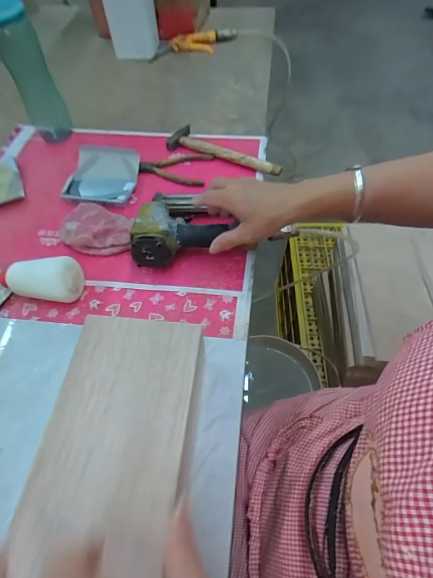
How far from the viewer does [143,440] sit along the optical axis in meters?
0.266

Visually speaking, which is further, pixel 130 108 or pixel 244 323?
pixel 130 108

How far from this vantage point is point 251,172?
25.86 inches

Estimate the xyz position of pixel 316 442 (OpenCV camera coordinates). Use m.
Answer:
(0.122, 0.190, 0.361)

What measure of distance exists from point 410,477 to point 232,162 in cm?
62.1

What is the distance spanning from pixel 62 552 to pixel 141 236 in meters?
0.372

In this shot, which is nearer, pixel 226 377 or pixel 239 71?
pixel 226 377

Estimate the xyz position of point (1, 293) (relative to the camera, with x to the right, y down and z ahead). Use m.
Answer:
(-0.335, 0.014, 0.499)

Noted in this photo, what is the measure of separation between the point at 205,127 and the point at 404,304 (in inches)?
21.63

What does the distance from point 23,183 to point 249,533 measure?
0.738 meters

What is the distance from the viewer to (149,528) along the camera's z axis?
0.213 meters

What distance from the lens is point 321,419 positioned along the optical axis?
1.331 ft

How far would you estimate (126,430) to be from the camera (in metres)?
0.270

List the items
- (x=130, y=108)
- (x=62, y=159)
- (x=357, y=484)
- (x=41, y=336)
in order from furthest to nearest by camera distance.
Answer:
(x=130, y=108)
(x=62, y=159)
(x=41, y=336)
(x=357, y=484)

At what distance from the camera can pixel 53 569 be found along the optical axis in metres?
0.143

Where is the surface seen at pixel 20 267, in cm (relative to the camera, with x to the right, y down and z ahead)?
(-28.5, -2.4, 47.1)

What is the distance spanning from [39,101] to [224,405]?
735 mm

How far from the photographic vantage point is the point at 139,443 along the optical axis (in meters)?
0.264

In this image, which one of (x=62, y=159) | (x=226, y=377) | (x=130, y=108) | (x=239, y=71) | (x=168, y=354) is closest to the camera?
(x=168, y=354)

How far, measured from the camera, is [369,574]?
20.1 centimetres

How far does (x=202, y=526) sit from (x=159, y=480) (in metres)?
0.093

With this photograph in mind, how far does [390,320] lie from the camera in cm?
55.7

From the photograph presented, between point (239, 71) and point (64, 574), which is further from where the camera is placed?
point (239, 71)
